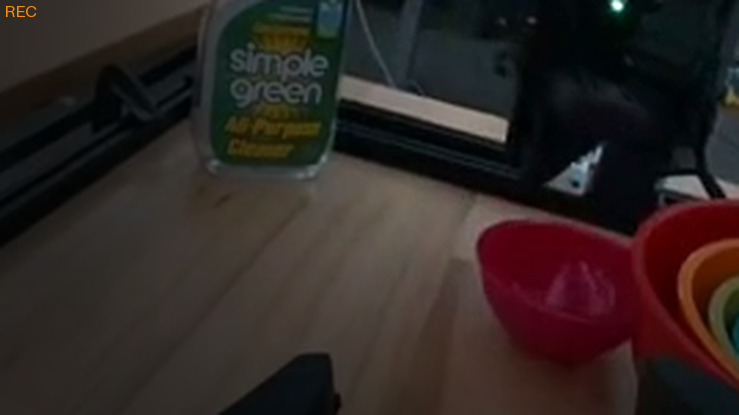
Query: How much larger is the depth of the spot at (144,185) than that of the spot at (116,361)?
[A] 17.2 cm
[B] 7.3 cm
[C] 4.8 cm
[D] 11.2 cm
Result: A
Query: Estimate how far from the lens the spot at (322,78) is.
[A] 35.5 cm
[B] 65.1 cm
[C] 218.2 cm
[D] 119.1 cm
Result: B
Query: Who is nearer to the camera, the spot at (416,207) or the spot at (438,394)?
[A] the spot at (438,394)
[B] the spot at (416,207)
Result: A
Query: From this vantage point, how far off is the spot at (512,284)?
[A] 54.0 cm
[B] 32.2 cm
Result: A
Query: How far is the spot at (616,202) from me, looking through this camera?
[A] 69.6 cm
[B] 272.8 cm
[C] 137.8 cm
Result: A
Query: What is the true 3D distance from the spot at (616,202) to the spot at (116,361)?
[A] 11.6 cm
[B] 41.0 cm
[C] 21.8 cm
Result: B
